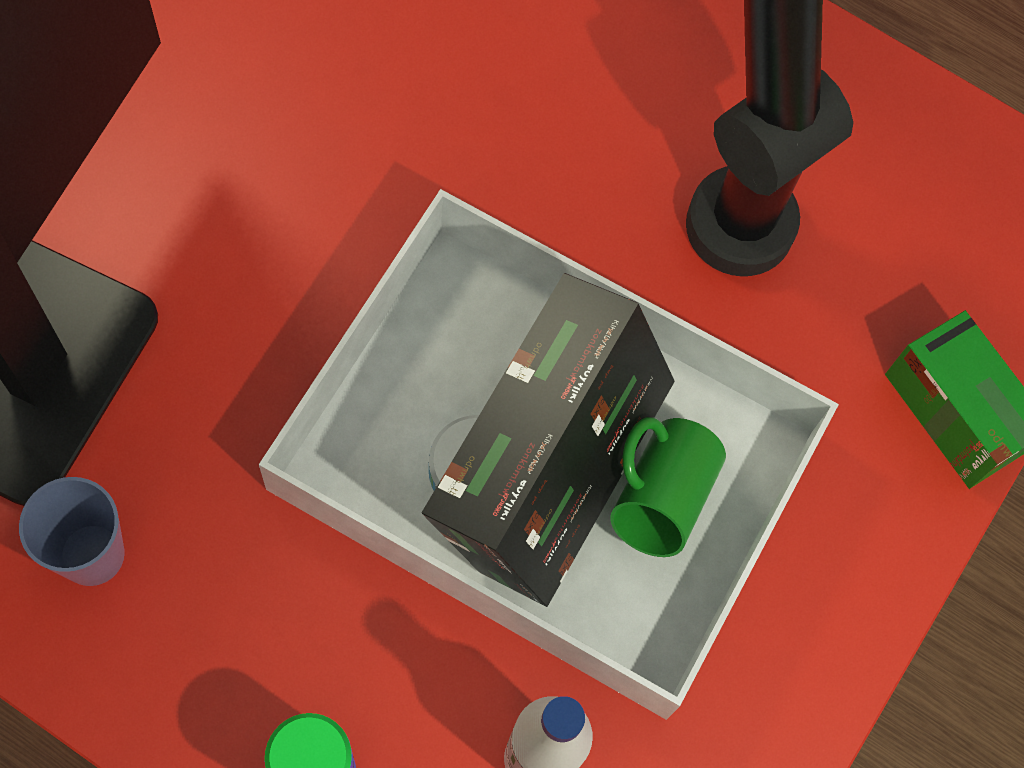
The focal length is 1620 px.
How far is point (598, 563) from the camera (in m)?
1.421
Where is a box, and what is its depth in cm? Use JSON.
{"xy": [963, 397], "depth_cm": 141.4}
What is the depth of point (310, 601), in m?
1.397
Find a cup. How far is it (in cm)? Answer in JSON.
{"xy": [73, 530], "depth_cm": 139.8}
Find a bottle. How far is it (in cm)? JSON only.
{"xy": [550, 735], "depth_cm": 114.7}
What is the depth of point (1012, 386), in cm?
142.1
